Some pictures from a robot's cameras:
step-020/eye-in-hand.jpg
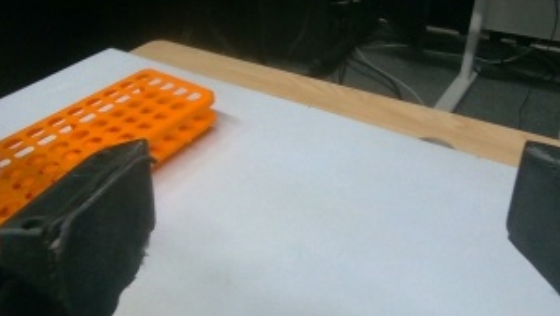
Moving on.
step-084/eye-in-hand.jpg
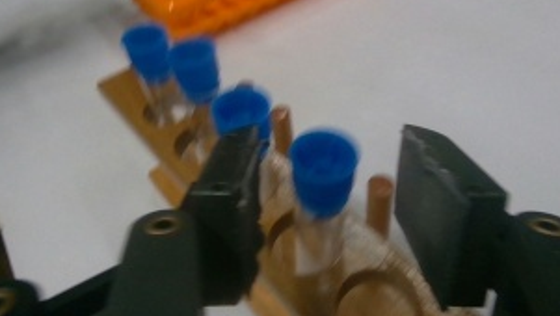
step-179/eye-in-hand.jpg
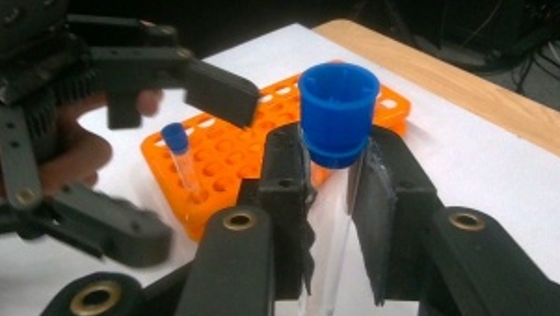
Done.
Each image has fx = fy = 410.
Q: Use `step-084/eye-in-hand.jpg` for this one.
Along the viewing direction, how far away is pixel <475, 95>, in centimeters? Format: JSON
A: {"value_cm": 27.9}
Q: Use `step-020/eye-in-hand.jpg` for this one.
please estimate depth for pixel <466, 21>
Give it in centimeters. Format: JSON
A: {"value_cm": 198.8}
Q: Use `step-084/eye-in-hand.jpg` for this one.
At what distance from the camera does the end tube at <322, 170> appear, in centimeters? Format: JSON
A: {"value_cm": 9.8}
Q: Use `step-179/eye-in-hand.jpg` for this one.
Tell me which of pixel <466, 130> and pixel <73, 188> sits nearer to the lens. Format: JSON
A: {"value": "pixel <73, 188>"}
